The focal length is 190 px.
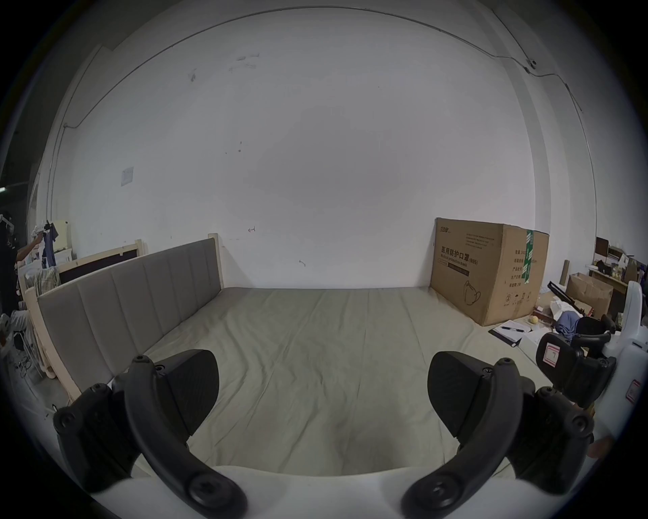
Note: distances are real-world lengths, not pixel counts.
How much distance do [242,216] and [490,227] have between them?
1.404 metres

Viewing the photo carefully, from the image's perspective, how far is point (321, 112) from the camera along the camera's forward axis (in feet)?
3.313

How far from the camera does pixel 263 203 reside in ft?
3.749

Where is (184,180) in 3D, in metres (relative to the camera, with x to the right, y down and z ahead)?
(-1.022, -0.582, 1.086)

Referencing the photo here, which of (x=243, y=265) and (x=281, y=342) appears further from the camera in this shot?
(x=243, y=265)

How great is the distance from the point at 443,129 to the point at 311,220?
1205 mm

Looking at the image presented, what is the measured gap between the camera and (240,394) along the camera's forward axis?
412 millimetres

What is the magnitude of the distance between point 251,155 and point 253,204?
13.22 inches

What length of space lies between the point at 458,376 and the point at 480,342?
835mm

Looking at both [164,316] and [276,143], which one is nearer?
[164,316]

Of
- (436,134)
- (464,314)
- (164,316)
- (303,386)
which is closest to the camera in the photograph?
(303,386)

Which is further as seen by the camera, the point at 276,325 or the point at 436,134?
the point at 436,134

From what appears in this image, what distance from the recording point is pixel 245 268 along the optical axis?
4.053 feet

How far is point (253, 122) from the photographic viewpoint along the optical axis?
1.014m

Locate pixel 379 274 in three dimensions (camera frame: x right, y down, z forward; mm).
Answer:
(369, 93, 1251)

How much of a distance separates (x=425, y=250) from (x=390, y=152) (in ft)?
2.307

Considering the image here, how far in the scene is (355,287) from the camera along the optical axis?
1.268 meters

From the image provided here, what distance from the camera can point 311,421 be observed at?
35.2cm

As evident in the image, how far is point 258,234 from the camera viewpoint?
3.892 ft

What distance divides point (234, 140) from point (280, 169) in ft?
1.361

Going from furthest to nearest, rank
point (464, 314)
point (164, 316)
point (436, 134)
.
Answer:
point (436, 134) > point (464, 314) > point (164, 316)

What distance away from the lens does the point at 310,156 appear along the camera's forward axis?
3.549ft

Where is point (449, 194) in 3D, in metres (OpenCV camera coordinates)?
(0.889, -0.468, 1.125)
